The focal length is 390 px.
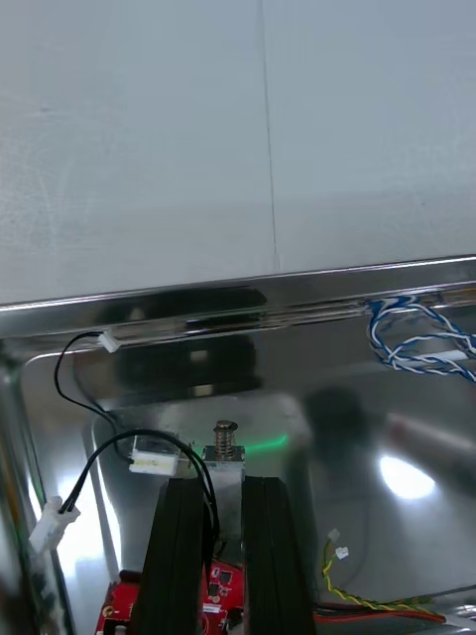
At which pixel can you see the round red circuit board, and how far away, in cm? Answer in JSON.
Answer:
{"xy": [122, 601], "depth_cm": 19.4}

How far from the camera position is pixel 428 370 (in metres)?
0.195

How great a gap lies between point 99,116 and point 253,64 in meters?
0.066

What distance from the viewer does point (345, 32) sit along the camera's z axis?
15.8cm

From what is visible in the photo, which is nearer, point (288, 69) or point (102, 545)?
point (288, 69)

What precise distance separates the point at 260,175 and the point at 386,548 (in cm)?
21.0

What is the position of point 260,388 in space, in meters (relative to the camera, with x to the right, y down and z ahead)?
(0.015, 0.038, 0.186)

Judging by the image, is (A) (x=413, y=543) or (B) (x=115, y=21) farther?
(A) (x=413, y=543)

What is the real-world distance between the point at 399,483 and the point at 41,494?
182 mm

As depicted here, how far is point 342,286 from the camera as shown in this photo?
0.493ft

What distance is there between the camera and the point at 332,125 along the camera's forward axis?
6.53 inches

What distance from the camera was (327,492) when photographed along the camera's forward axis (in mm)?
203

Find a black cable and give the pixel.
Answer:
(89, 407)

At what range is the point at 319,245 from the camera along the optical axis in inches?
6.94

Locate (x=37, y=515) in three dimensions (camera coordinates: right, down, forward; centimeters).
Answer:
(-9.1, 9.9, 18.4)

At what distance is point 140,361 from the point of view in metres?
0.176

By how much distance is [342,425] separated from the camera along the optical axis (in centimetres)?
19.5

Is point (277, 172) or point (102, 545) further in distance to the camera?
point (102, 545)

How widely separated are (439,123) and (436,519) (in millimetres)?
206
